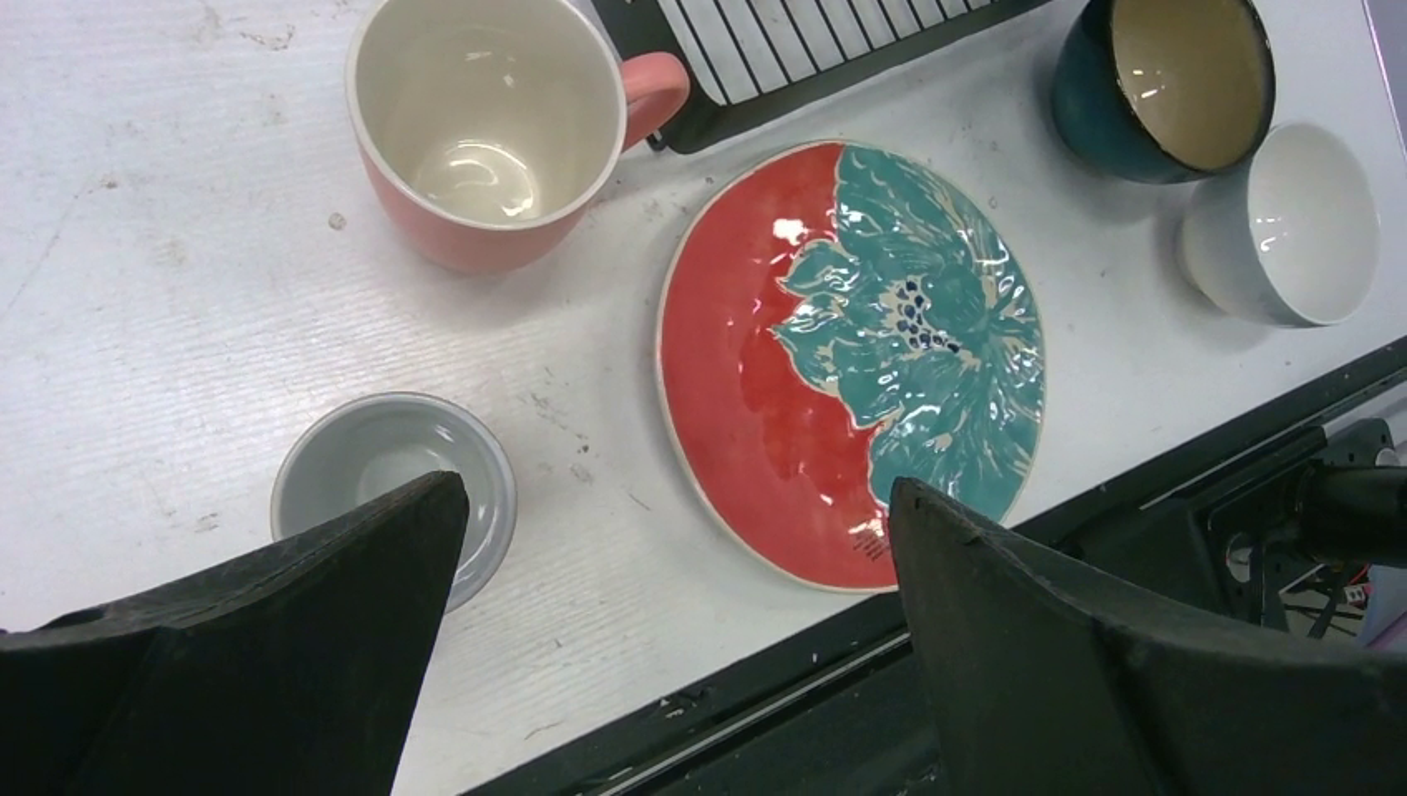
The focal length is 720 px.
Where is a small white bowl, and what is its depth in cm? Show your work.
Location: (1276, 239)
Endpoints: (1278, 128), (1278, 324)
Size in the image = 324 - 128 = 196 px
Actual size ~ 11.3 cm
Distance = focal length * actual size / size in the image = 720 * 11.3 / 196 = 41.5 cm
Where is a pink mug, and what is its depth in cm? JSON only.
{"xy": [500, 108], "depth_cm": 28.0}
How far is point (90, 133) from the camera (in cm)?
26.4
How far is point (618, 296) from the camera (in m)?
0.331
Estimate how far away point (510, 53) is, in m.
0.241
